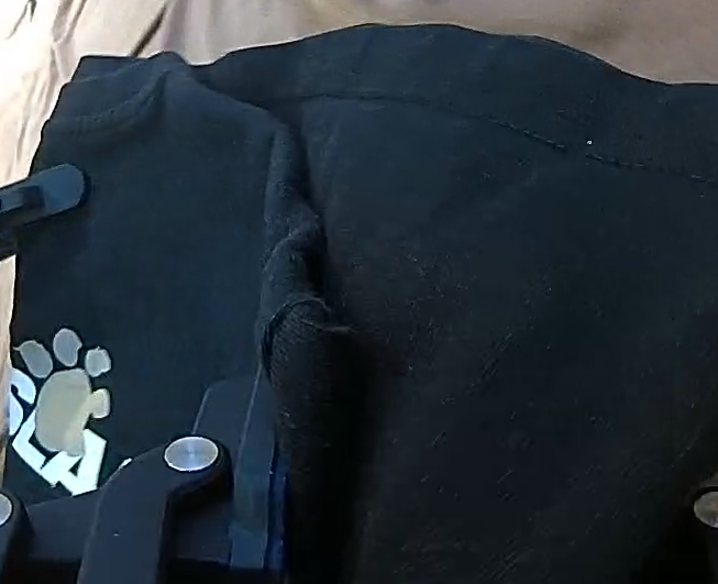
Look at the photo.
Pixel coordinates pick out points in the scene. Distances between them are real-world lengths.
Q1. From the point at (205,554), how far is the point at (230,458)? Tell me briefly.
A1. Around 0.017 meters, point to point.

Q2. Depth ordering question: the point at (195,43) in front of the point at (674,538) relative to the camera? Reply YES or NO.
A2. NO

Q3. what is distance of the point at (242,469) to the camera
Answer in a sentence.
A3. I'd estimate 0.088 meters.

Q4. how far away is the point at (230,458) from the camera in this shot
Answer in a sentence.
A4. It's about 0.090 meters away.

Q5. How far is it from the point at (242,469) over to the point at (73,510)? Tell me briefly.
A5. Looks like 0.023 meters.

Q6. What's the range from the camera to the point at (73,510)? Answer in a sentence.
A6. It's roughly 0.080 meters from the lens.

